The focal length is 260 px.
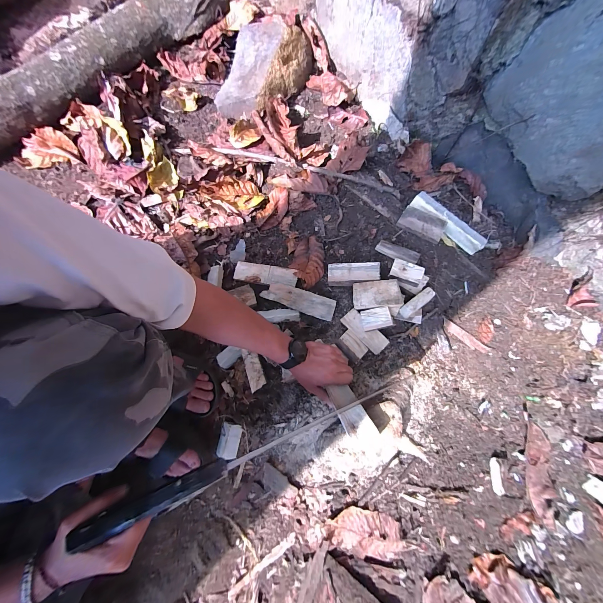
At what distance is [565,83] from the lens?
40.6 centimetres

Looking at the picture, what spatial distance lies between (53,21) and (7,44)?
132 mm

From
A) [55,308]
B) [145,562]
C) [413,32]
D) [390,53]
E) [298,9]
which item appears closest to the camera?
[55,308]

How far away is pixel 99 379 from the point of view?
0.178m

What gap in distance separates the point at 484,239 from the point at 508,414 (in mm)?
387

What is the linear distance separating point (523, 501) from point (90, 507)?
0.737 meters

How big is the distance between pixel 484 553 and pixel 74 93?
1.465 meters

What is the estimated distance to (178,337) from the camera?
58.9 cm

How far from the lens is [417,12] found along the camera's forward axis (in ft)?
1.670

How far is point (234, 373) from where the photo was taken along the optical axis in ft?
1.870

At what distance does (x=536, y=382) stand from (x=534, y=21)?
2.113ft

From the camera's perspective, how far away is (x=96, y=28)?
0.696m

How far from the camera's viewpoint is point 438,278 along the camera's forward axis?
60.1 centimetres

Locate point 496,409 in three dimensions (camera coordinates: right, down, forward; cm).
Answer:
(41.5, 23.0, 54.4)

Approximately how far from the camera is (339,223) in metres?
0.654

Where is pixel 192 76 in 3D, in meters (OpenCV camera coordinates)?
(-0.329, -0.676, 0.770)

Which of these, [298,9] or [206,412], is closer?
[206,412]

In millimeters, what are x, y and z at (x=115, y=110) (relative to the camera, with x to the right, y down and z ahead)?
(-488, -501, 670)

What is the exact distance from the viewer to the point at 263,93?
26.46 inches

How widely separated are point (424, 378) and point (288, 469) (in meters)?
0.342

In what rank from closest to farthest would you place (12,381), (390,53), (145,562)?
(12,381) → (145,562) → (390,53)

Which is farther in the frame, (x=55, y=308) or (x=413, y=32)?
(x=413, y=32)

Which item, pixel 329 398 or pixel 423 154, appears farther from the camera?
pixel 423 154
